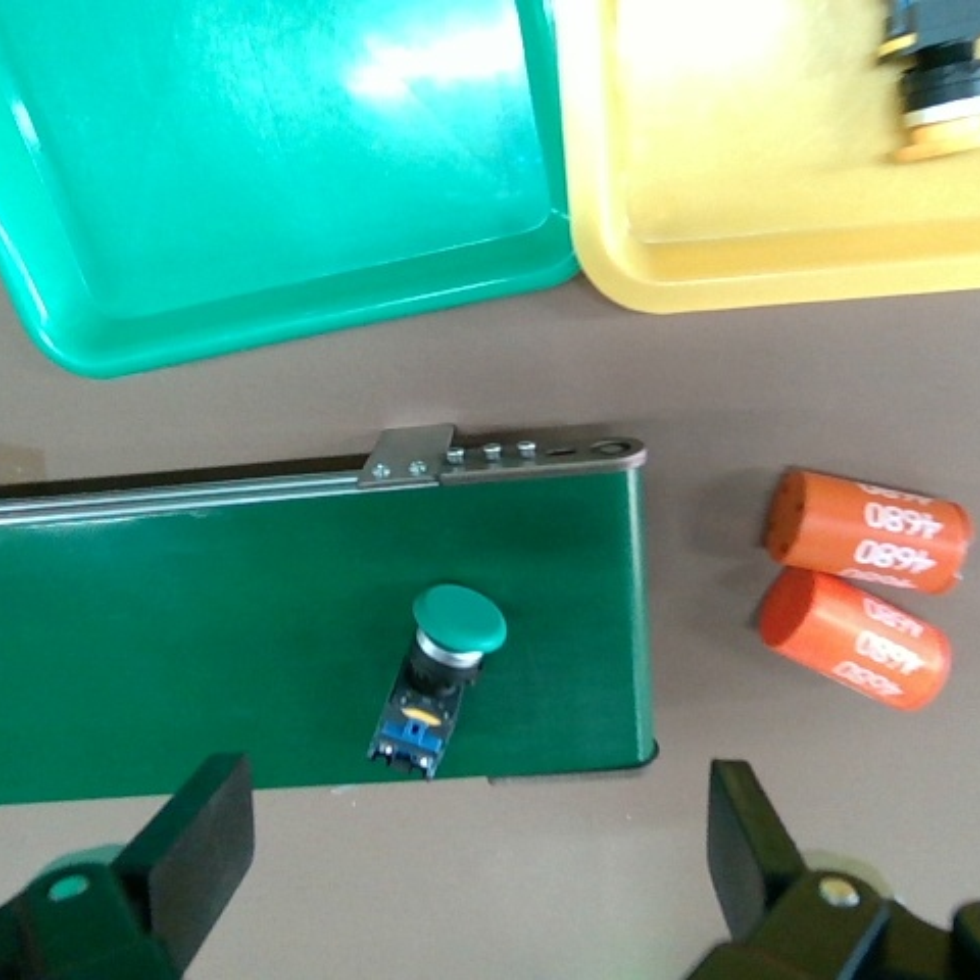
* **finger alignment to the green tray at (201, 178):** 5.2 inches left, 6.8 inches up
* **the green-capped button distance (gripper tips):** 6.6 inches
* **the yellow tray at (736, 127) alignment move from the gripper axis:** 3.6 inches right, 7.5 inches up
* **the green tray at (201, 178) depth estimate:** 13.2 inches
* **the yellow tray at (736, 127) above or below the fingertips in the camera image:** above
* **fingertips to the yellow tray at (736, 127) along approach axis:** 7.1 inches
